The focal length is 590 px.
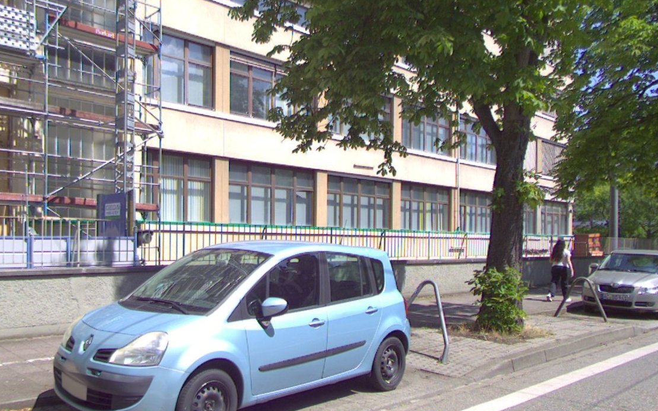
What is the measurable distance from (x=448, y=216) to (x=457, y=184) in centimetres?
178

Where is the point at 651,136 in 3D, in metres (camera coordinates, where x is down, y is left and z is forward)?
(-2.07, -10.17, 21.13)

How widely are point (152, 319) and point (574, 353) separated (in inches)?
271

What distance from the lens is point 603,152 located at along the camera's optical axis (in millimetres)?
23070

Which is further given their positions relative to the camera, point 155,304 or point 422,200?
point 422,200

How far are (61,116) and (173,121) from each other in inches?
309

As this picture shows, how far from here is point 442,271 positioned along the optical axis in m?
16.4

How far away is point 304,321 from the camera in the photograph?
5331mm

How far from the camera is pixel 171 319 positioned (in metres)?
4.56

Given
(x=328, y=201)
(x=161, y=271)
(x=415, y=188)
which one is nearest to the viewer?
(x=161, y=271)

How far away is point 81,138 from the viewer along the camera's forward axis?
48.0 feet

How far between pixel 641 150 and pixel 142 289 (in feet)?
74.5

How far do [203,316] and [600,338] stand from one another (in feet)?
25.9

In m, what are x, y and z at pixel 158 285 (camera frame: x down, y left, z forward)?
(0.73, 1.63, 5.44)

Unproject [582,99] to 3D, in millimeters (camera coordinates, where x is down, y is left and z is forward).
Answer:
(-3712, -9145, 23872)

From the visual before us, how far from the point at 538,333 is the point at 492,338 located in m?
0.92

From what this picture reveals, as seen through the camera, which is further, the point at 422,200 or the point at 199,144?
the point at 422,200

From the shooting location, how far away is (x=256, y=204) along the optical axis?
2416 centimetres

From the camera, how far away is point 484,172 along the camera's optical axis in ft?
125

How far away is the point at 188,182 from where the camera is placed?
70.9 feet

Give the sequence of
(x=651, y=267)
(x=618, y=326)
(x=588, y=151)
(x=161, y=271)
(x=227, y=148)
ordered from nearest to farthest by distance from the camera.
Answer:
(x=161, y=271) < (x=618, y=326) < (x=651, y=267) < (x=588, y=151) < (x=227, y=148)

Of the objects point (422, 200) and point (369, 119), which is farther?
point (422, 200)

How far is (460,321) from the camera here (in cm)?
1065
